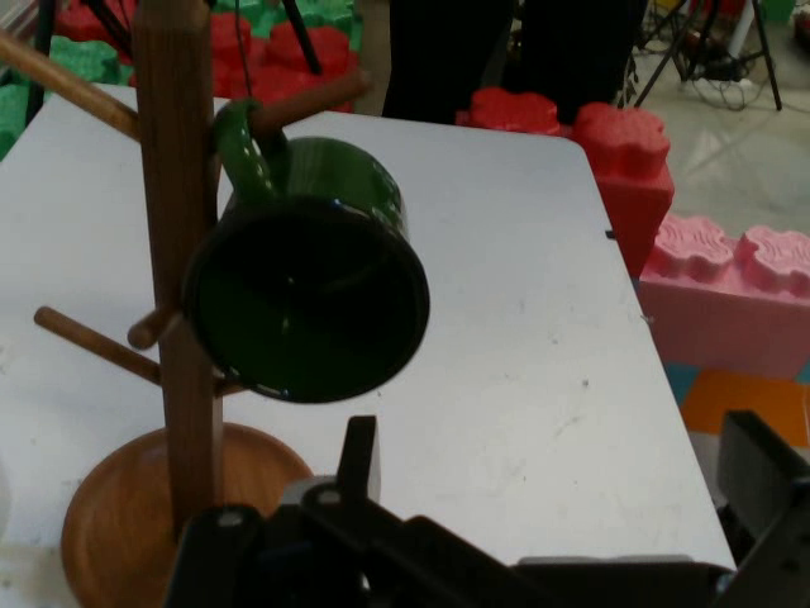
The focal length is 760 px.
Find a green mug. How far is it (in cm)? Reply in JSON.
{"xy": [308, 300], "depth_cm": 35.6}
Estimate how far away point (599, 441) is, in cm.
56.3
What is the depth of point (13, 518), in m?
0.465
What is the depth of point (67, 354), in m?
0.574
